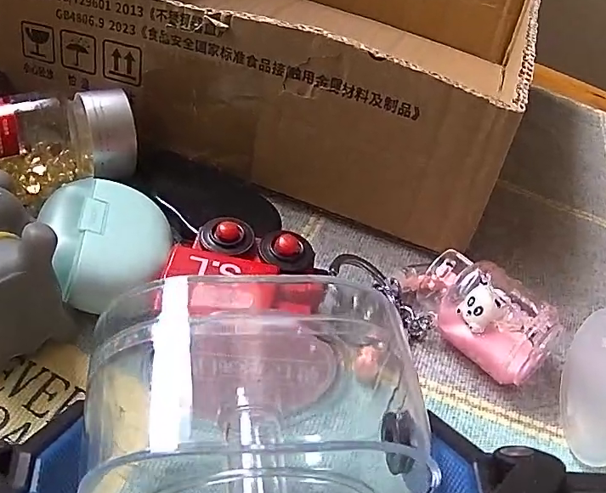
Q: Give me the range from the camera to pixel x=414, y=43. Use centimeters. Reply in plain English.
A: The camera is separated from pixel x=414, y=43 by 43.3 centimetres.
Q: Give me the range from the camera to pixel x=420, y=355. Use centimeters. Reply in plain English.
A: The camera is separated from pixel x=420, y=355 by 22.6 centimetres.
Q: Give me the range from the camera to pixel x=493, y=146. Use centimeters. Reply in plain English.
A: The camera is separated from pixel x=493, y=146 by 22.8 centimetres.
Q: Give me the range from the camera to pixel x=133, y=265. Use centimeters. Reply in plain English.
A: The camera is separated from pixel x=133, y=265 by 20.4 centimetres.
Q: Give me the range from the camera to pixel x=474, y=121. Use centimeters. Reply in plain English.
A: The camera is separated from pixel x=474, y=121 by 22.5 centimetres.
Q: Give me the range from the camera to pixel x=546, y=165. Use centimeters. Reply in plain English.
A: The camera is separated from pixel x=546, y=165 by 35.7 centimetres.
